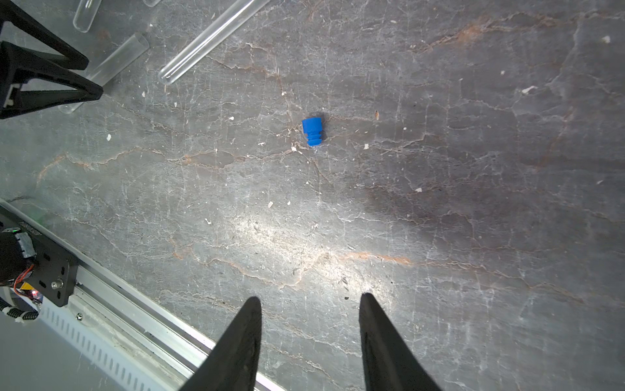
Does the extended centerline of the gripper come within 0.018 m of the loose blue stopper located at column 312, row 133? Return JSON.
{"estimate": false}
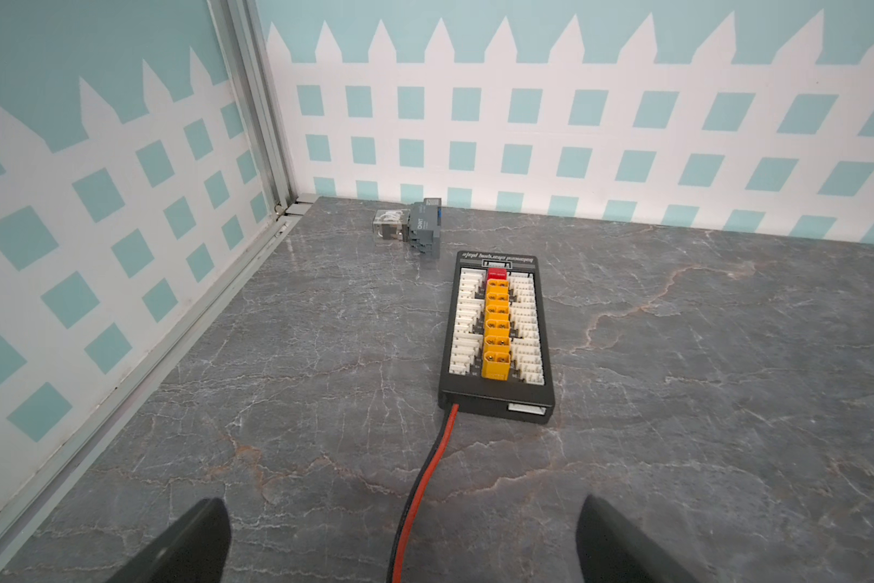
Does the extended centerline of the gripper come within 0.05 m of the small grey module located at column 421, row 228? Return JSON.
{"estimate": true}
